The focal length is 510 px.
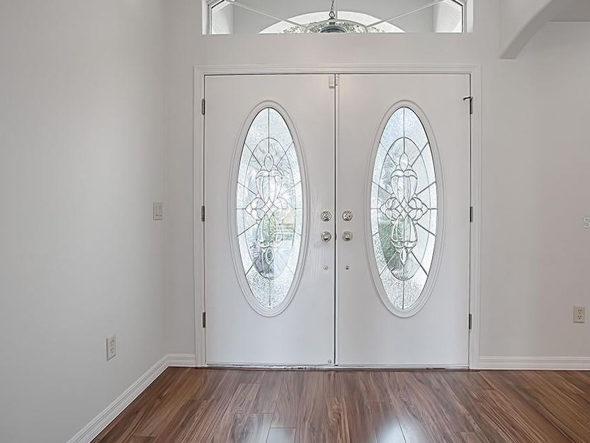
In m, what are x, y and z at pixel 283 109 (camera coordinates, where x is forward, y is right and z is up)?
(3.38, -0.08, 0.75)

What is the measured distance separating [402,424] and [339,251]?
1223mm

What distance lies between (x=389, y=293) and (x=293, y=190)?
37.2 inches

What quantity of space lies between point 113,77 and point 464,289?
2.49m

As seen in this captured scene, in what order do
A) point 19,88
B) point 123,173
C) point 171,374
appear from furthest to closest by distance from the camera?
1. point 171,374
2. point 123,173
3. point 19,88

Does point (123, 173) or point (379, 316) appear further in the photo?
point (379, 316)

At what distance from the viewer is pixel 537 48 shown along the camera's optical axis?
3.28m

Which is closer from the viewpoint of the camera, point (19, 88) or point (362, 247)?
point (19, 88)

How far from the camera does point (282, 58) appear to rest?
339 centimetres

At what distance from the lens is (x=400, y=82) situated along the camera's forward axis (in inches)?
132

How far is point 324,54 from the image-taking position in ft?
11.1

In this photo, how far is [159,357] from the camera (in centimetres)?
329

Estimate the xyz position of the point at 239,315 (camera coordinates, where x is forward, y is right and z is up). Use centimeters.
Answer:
(341, -38, -63)

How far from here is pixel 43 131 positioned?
6.47 feet

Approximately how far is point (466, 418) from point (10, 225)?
2.23 meters

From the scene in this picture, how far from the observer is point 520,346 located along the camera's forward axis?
332 centimetres

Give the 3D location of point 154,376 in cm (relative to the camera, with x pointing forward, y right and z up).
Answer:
(319, -88, -97)

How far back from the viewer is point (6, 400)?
69.0 inches

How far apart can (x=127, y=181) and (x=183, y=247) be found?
2.57ft

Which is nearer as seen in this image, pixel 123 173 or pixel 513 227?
pixel 123 173

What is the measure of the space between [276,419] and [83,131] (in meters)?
1.66

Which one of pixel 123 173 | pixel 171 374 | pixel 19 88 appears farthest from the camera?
pixel 171 374

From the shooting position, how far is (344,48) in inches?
133
